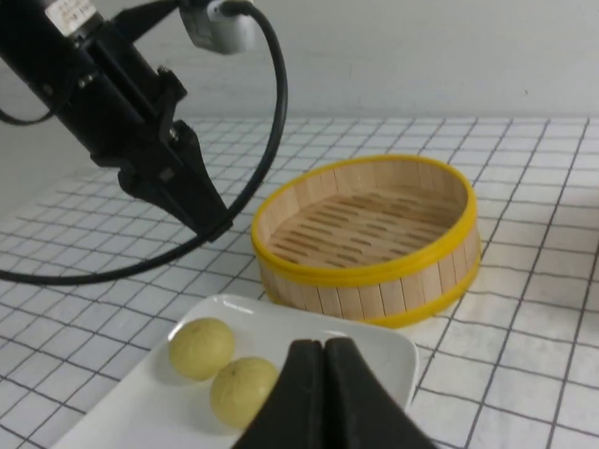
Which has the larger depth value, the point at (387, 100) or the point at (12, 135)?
The point at (12, 135)

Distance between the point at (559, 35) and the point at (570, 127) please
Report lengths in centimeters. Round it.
12 cm

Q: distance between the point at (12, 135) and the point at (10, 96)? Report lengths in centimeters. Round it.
10 cm

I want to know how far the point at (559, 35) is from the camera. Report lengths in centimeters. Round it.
75 cm

